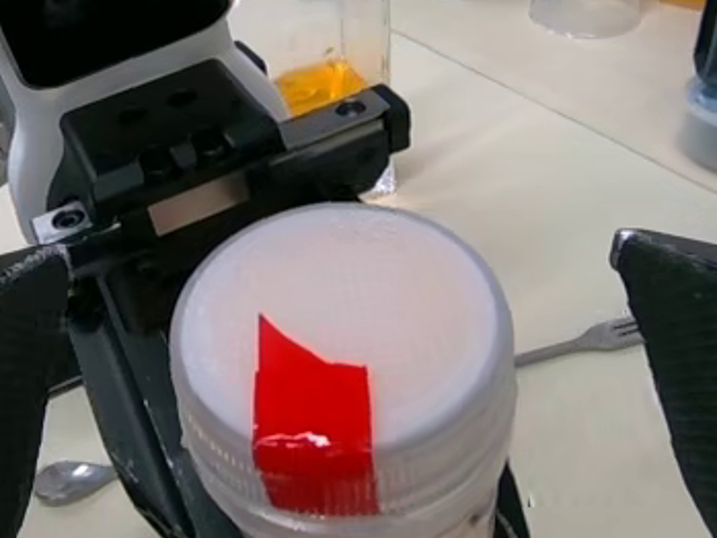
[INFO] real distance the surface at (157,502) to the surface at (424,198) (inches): 12.8
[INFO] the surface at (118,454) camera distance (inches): 4.9
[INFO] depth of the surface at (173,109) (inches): 5.8
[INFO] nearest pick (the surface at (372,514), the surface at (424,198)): surface at (372,514)
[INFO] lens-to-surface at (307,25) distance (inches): 14.1
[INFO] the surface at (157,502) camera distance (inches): 4.6
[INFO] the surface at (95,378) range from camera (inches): 5.3
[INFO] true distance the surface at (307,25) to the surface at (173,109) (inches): 8.9
